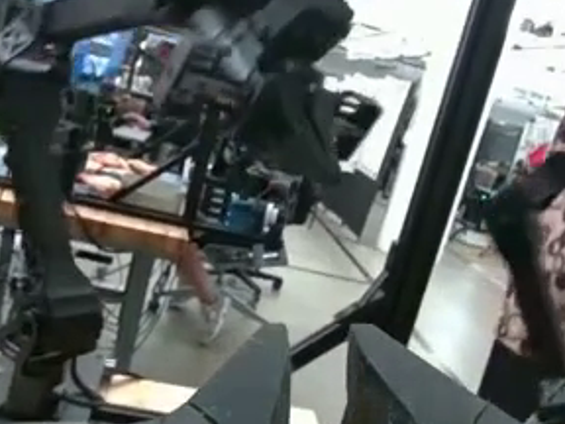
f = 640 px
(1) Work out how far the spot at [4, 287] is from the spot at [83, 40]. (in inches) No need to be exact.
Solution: 90
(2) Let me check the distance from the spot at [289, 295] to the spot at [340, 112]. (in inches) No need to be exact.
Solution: 144
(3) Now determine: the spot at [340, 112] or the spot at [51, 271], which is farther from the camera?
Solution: spot at [51, 271]
